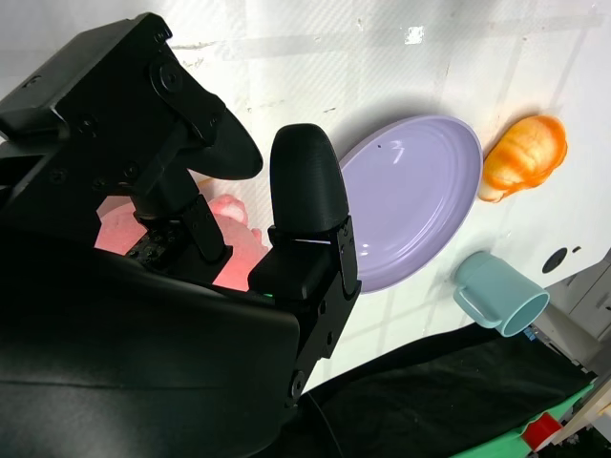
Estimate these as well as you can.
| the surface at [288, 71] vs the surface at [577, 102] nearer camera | the surface at [288, 71] |
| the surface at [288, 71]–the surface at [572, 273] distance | 30.0 inches |
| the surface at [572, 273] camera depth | 29.7 inches |
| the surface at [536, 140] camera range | 14.8 inches |
